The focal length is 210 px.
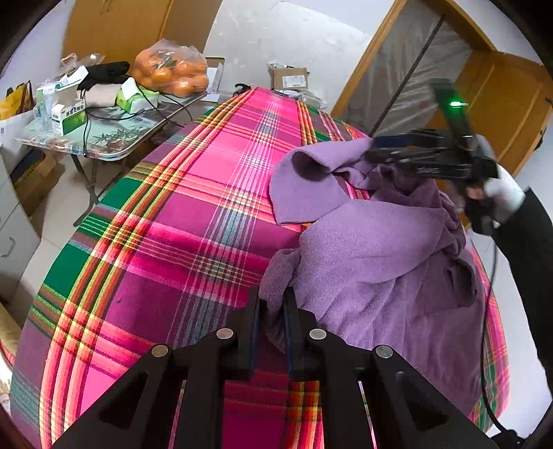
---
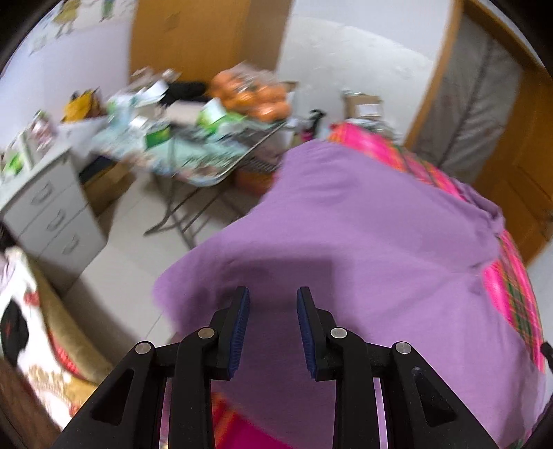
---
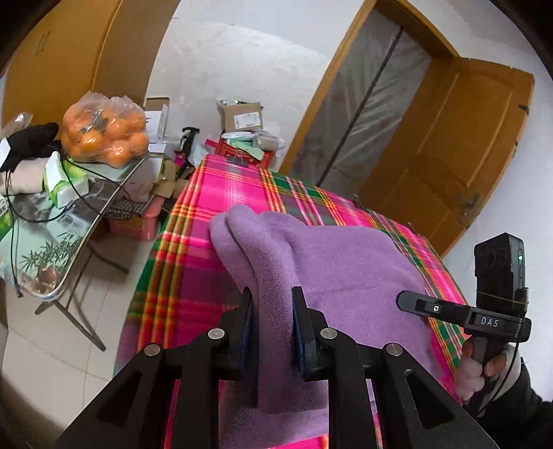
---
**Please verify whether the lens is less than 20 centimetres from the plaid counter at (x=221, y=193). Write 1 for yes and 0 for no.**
0

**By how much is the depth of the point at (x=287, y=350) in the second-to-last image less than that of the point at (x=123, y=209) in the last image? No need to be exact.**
71 centimetres

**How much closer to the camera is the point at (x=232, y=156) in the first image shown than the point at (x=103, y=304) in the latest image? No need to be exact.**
45 centimetres

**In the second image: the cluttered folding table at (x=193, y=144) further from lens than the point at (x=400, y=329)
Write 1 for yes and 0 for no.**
1

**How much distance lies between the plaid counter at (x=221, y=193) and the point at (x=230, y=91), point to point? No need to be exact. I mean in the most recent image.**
99 centimetres

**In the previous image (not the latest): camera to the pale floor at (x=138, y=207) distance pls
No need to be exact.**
108 centimetres

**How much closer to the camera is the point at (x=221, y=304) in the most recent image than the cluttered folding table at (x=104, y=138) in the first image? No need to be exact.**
15 centimetres

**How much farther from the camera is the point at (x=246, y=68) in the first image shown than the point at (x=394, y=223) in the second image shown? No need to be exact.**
83 centimetres

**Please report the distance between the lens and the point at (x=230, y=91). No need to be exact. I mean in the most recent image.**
97 centimetres

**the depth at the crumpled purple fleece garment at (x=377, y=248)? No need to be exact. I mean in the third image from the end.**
16 centimetres

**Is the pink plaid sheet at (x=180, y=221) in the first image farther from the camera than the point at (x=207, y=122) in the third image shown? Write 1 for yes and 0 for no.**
0

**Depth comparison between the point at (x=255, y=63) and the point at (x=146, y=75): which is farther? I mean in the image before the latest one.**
the point at (x=255, y=63)

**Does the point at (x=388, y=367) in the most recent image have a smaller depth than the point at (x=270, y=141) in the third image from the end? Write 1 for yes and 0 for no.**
1

